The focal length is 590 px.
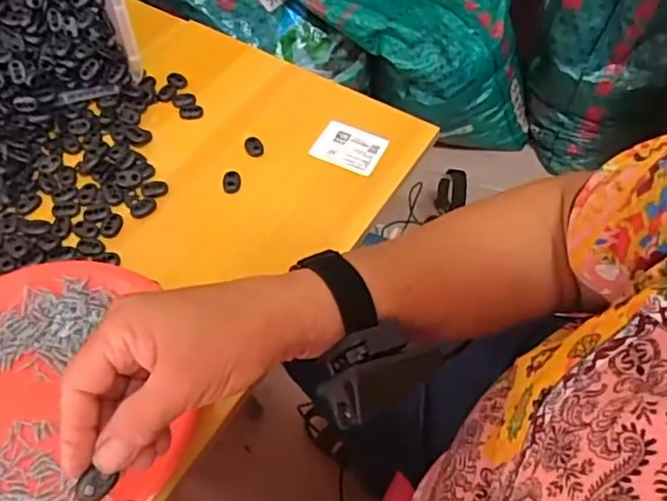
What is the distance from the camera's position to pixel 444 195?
3.677ft

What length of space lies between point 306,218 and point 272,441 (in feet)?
1.364

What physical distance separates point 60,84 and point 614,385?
50.5 cm

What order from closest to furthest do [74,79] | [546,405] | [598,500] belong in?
[598,500] → [546,405] → [74,79]

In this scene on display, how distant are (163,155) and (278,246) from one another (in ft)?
0.450

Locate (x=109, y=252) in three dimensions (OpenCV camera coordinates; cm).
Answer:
(-17.3, 0.2, 45.8)

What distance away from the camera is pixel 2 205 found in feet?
1.563

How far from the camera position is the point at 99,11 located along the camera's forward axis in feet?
1.778

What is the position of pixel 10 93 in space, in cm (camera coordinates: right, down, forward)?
(-27.9, -13.5, 51.2)

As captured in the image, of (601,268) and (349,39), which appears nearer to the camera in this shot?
(601,268)

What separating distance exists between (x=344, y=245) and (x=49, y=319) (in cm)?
22.5

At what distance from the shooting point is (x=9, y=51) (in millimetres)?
518

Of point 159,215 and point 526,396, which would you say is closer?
point 526,396

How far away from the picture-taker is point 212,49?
601 millimetres

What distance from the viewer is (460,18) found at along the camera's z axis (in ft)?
3.512

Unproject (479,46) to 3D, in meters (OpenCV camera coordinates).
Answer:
(0.258, -0.360, 1.050)

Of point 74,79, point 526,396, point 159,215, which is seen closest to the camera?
point 526,396

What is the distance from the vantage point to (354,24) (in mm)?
999

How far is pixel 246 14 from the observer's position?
1007 mm

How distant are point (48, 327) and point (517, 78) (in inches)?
38.40

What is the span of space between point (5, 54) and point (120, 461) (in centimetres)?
40.2

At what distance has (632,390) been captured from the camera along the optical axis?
222 millimetres

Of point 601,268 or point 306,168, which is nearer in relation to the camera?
point 601,268
